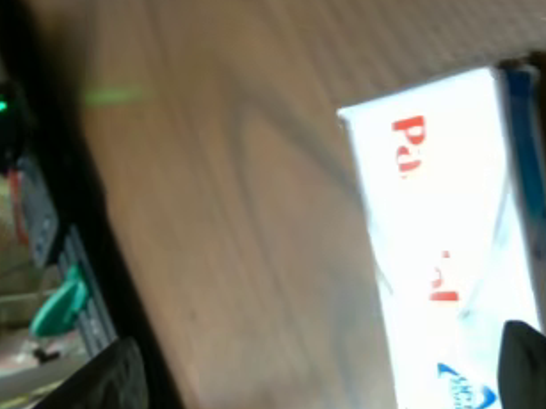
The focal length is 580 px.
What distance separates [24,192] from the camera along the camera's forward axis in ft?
1.388

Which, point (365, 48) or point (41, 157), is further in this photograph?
point (41, 157)

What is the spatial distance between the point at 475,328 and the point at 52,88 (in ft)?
1.227

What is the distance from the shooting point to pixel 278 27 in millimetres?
215

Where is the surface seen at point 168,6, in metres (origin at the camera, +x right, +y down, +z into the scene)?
(-0.050, -0.096, 0.276)

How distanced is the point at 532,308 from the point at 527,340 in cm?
4.8

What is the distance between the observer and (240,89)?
0.241 meters

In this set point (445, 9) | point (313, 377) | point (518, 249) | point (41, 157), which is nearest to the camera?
point (518, 249)

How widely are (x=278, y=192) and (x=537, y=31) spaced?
0.399ft

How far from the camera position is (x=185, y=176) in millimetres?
290

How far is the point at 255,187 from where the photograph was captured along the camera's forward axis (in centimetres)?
24.5

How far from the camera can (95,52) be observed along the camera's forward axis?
1.165ft

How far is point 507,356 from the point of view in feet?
0.302

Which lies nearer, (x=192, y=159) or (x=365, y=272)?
(x=365, y=272)

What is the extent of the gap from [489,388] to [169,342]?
0.226 m

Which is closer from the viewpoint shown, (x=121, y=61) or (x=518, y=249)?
(x=518, y=249)

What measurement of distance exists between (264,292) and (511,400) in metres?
0.167

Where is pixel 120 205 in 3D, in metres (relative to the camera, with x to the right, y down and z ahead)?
(-0.093, 0.000, 0.360)

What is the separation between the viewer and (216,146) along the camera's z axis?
0.264 m

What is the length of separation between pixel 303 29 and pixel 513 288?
0.391ft

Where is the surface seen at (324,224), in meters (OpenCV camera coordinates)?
(0.019, 0.007, 0.214)

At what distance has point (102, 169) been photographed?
374mm

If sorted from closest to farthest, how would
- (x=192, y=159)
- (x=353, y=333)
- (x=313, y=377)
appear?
(x=353, y=333)
(x=313, y=377)
(x=192, y=159)
